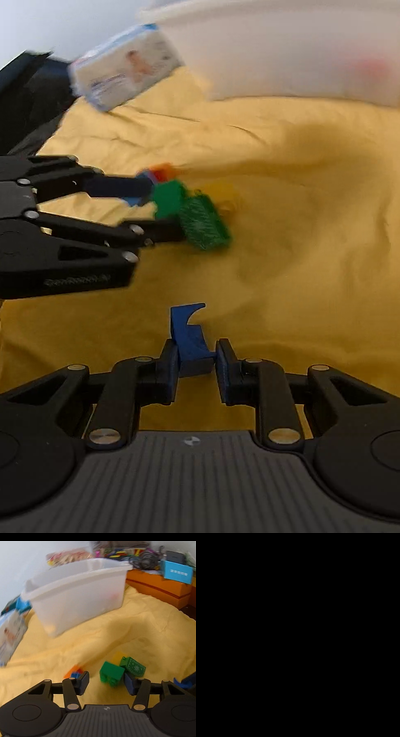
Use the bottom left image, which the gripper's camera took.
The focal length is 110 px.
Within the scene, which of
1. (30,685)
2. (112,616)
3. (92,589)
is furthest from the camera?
(112,616)

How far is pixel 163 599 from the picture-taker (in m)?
0.327

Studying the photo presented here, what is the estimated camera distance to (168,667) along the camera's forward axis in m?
0.161

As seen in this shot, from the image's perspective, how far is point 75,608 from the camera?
0.251 m

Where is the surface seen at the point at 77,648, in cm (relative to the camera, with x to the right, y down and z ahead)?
(-4.3, 1.9, 22.6)

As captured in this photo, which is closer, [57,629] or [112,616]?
[57,629]

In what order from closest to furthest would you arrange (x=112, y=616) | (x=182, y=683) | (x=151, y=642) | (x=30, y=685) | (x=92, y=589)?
(x=182, y=683)
(x=30, y=685)
(x=151, y=642)
(x=92, y=589)
(x=112, y=616)

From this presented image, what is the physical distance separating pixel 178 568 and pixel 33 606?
1.297ft

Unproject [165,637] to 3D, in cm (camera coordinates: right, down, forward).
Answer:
(14.2, -0.5, 20.8)

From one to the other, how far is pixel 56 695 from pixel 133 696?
4.80 inches

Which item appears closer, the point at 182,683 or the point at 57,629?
the point at 182,683

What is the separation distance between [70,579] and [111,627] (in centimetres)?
13.8

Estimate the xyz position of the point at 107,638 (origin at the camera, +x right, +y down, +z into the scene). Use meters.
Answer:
(0.019, 0.000, 0.233)

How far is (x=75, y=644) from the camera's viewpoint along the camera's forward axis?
0.234 metres

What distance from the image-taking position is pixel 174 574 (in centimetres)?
24.3

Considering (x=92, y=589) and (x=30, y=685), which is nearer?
(x=30, y=685)

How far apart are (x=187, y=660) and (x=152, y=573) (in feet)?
1.040

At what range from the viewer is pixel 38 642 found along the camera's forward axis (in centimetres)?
26.1

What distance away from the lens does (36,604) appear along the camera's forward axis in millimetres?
192

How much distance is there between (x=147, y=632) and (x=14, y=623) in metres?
0.351

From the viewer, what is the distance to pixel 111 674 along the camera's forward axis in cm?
14.4

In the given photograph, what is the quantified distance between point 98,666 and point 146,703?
0.135 meters

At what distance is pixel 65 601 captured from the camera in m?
0.224
